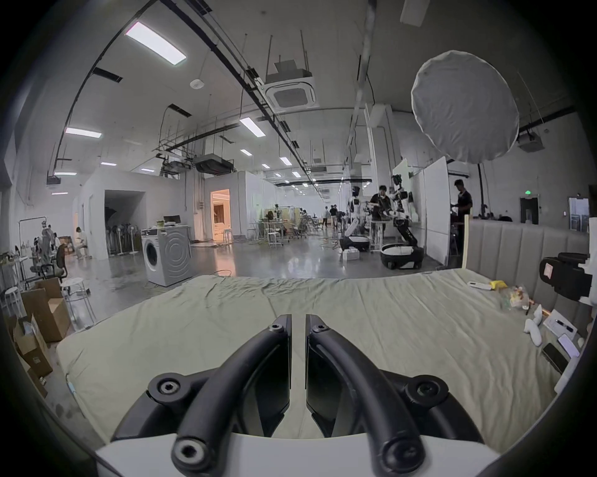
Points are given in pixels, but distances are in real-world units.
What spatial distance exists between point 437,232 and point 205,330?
342.1 cm

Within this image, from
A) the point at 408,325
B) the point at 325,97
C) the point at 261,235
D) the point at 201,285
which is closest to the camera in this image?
the point at 408,325

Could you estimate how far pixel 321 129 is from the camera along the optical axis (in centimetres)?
641.4

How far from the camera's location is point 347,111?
5.389 metres

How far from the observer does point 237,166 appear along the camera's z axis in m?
7.305

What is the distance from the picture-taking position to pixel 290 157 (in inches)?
296.91

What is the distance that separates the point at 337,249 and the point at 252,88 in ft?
14.099

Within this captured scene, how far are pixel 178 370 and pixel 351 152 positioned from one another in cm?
831.3

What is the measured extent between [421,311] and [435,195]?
9.527 feet

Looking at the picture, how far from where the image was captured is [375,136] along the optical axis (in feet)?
17.410

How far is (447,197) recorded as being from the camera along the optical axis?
6.689ft

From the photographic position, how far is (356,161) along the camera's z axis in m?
7.042

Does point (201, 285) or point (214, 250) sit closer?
point (201, 285)

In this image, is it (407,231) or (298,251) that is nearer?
(407,231)

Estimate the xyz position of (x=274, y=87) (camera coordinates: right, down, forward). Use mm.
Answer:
(-434, -2716, 2373)

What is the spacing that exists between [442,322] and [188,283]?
1.358 meters

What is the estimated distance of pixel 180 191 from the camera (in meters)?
6.626

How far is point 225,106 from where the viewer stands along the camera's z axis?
14.291 feet

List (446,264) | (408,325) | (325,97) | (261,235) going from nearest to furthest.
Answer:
(408,325)
(446,264)
(325,97)
(261,235)

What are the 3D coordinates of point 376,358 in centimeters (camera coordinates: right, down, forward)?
(21.1, 32.4, 37.8)

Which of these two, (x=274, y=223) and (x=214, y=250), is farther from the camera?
(x=274, y=223)

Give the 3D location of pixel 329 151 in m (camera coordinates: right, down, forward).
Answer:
(1.437, -4.086, 7.506)

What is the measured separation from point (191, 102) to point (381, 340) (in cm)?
721.0
